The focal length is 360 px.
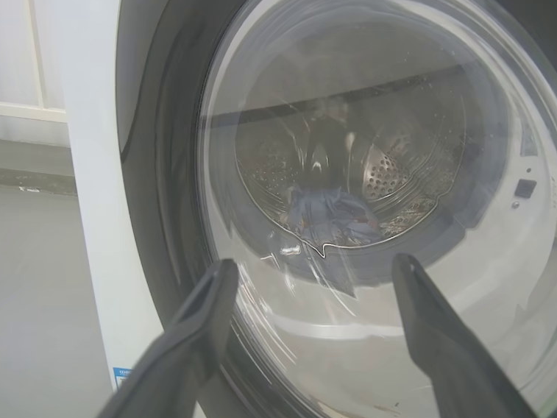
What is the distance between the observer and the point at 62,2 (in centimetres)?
31.6

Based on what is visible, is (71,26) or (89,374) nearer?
(71,26)

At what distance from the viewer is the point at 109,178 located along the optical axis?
391 mm

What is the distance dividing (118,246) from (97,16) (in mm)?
229

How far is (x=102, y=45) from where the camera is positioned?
1.108ft

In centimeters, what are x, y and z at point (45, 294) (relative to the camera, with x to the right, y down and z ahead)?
(-50.3, 18.8, 82.7)

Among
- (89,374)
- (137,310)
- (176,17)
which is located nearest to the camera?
(176,17)

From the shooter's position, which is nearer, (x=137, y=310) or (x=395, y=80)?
(x=395, y=80)

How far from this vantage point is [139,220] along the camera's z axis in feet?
1.223

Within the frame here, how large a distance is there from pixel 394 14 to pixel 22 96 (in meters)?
1.278

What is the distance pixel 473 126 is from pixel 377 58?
0.130 metres

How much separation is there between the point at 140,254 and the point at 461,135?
0.364 metres

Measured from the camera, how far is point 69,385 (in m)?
0.632

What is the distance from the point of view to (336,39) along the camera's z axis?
1.110 ft

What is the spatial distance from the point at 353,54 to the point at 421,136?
11.5cm

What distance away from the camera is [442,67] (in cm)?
34.2

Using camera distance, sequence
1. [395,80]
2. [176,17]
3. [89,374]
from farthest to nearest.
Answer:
1. [89,374]
2. [395,80]
3. [176,17]

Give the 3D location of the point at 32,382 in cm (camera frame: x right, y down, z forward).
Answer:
(-41.7, 29.4, 63.3)

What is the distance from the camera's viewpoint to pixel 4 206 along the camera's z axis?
110.7 cm

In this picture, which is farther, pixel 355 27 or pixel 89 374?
pixel 89 374

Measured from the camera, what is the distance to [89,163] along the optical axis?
38.6 centimetres

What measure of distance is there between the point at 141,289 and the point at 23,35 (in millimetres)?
1072

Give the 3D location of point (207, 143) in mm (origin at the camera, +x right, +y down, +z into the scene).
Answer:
(-67, -61, 357)
